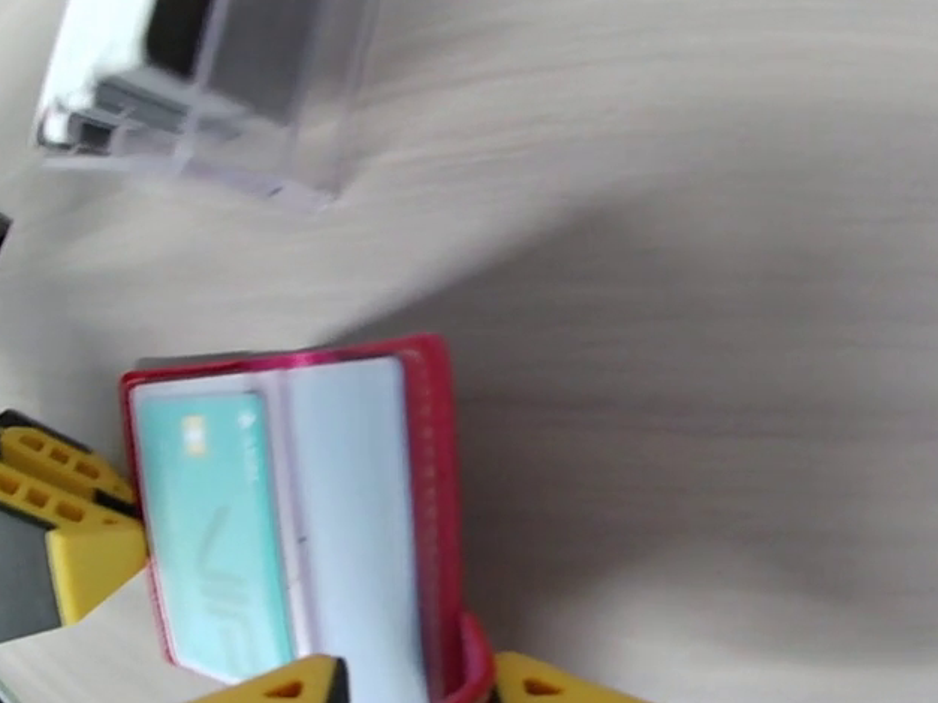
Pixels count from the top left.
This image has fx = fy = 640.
Q1. How far ahead, along the approach direction, is the teal credit card from the gripper fingers? Give it in inches. Round it. Reply in plain English.
A1. I'd say 3 inches.

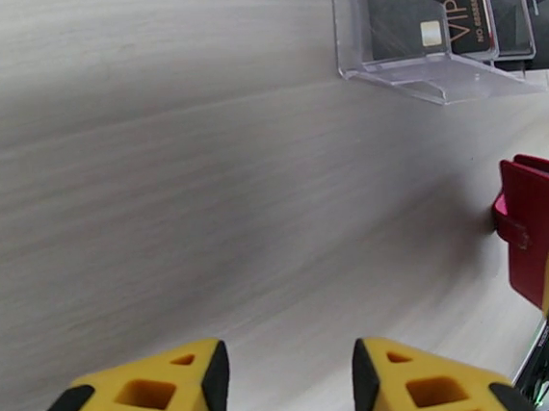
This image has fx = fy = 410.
Q2. How far ahead, along the approach direction, is the red card holder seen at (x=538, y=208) from the gripper fingers? Give it in inches. Round it. Reply in plain English.
A2. I'd say 5 inches.

